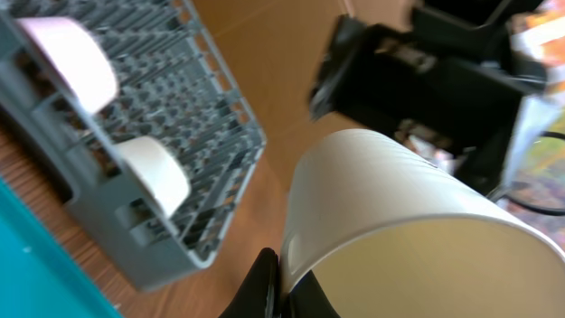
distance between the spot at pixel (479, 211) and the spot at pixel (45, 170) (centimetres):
43.3
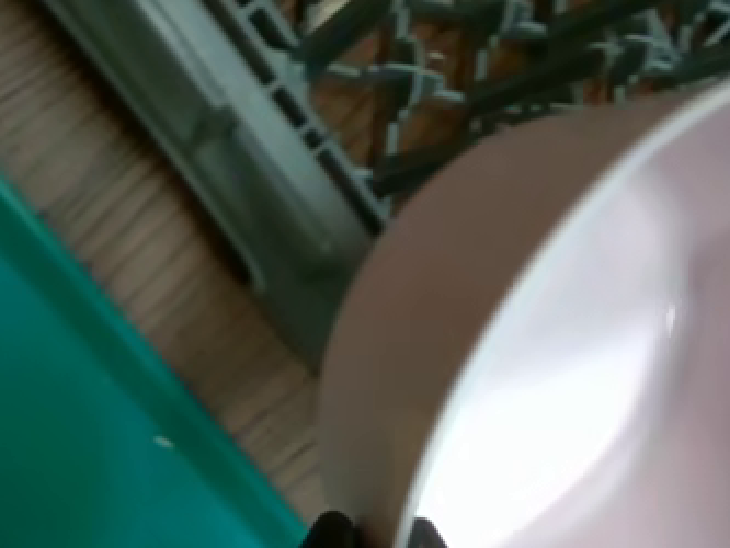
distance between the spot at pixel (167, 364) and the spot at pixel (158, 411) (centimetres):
1.7
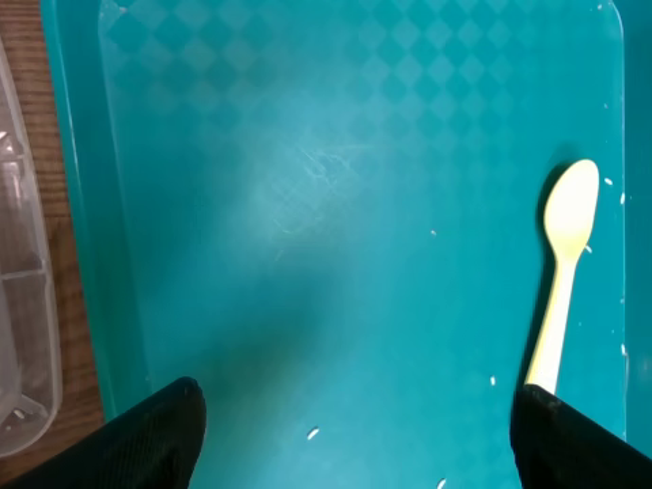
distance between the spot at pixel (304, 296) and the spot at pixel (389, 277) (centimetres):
4.4
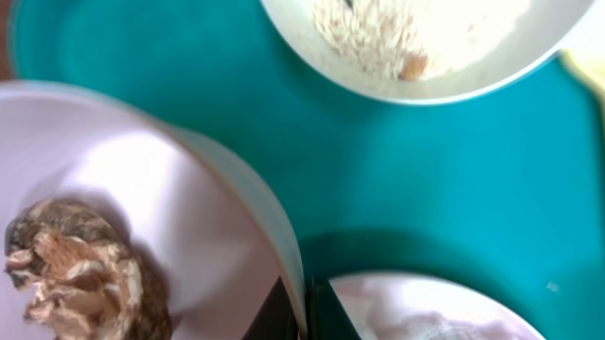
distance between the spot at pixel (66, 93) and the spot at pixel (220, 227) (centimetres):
13.8
